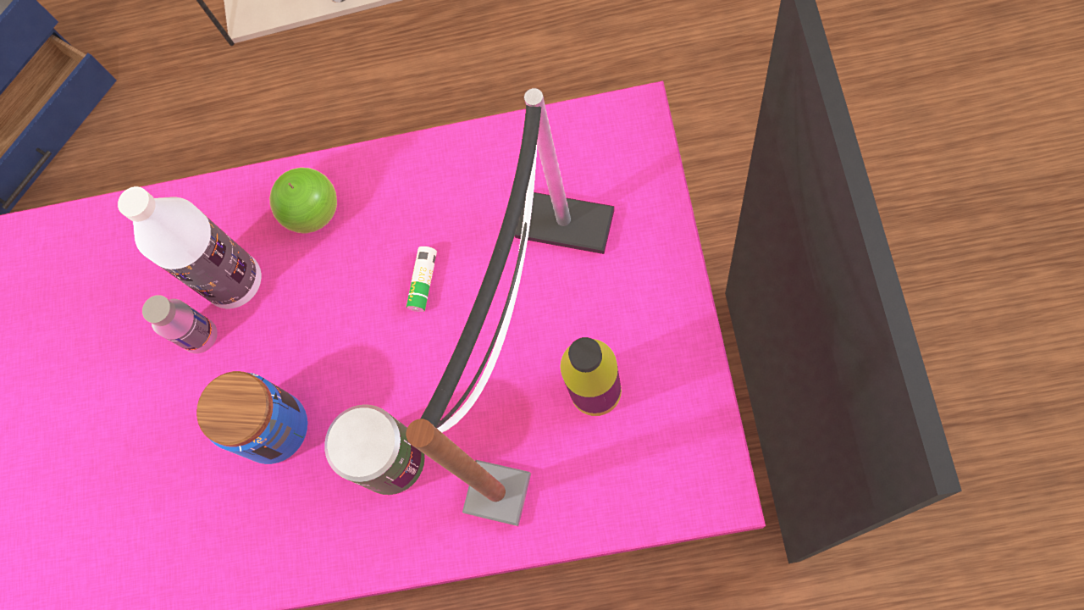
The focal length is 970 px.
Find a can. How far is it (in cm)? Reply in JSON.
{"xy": [373, 450], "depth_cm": 91.9}
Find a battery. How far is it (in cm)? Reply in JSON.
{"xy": [421, 279], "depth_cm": 106.4}
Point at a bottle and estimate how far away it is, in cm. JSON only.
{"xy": [179, 324], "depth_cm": 102.1}
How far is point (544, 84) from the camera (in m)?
2.152
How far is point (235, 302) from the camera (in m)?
1.088
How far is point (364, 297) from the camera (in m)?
1.087
